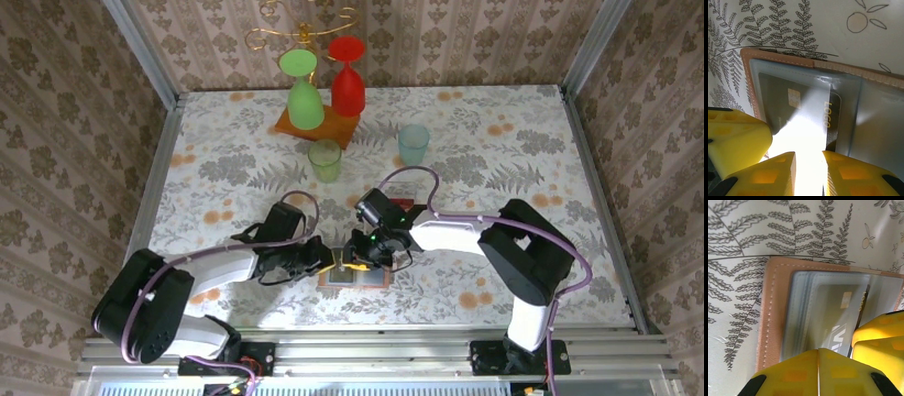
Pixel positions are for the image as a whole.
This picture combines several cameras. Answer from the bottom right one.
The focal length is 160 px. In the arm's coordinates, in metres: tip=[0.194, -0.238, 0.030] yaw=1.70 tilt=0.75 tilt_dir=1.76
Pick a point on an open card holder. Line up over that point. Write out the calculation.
Open card holder: pixel (767, 318)
Where the gripper would land: (810, 349)
Gap right in the picture ≈ -0.021 m
Gap up in the picture ≈ 0.030 m
Picture right, in the arm's axes = (cos(yaw), sin(yaw)) = (cos(1.70), sin(1.70)) = (-0.129, 0.992)
Picture up, in the arm's axes = (-sin(yaw), cos(yaw)) = (-0.992, -0.129)
Move = gap right × picture right + gap up × picture up = -0.021 × (-0.129, 0.992) + 0.030 × (-0.992, -0.129) = (-0.027, -0.025) m
Goal = tip + move = (0.194, -0.238) + (-0.027, -0.025) = (0.167, -0.263) m
Distance to move = √((-0.027)² + (-0.025)²) = 0.037 m
Lined up to begin with (within 0.02 m)? 0.037 ≥ 0.02, so no
